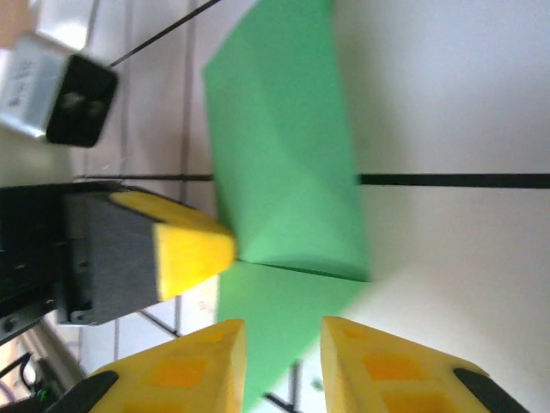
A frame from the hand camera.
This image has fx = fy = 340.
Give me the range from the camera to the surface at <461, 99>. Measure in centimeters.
10.0
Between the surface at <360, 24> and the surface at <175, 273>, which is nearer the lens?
surface at <360, 24>
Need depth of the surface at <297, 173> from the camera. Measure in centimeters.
13.8
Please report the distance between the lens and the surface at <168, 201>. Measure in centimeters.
18.6
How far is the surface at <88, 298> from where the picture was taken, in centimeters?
15.4
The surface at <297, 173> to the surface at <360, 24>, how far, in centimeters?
6.0
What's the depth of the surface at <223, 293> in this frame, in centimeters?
17.6
